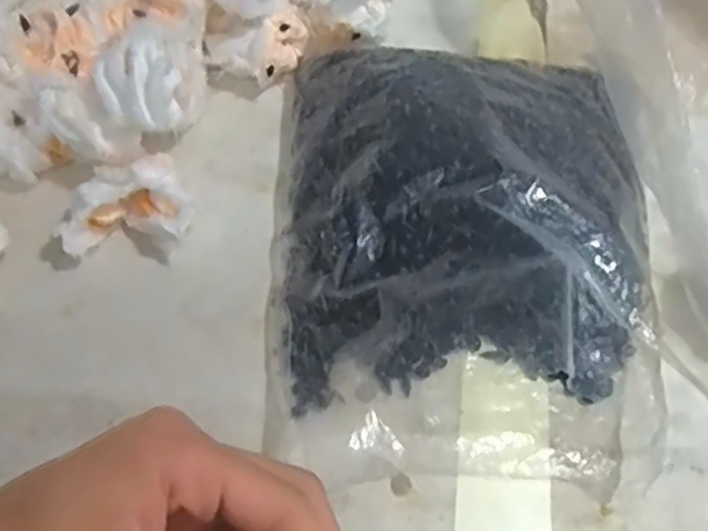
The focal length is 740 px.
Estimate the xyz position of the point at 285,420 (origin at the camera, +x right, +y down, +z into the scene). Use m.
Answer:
(-0.032, 0.073, 0.347)

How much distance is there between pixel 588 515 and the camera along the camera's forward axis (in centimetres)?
33.8

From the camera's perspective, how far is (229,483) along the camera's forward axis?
22.3cm

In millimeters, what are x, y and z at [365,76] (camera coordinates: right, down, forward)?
(6, -104, 404)

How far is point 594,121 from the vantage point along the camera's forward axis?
39.5 centimetres

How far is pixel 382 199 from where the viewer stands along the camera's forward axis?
0.365 metres

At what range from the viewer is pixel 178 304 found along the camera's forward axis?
37.6 centimetres

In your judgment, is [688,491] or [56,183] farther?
[56,183]

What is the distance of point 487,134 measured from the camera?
36.8cm

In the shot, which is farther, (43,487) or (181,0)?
(181,0)

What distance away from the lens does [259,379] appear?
1.181ft

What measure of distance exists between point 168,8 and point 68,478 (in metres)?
0.280

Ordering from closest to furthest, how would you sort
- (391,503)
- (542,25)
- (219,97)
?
(391,503), (219,97), (542,25)

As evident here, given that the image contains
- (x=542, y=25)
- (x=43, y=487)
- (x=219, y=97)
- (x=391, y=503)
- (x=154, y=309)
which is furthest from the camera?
(x=542, y=25)

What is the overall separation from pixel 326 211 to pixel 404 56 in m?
0.112

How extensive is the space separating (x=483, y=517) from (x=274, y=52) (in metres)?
0.271

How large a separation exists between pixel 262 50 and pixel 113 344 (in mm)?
181

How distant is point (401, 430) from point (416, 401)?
17mm

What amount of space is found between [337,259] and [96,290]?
0.124 metres

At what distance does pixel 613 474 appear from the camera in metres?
0.347

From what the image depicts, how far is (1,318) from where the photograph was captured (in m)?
0.366

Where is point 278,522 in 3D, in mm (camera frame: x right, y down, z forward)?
(-23, 78, 225)
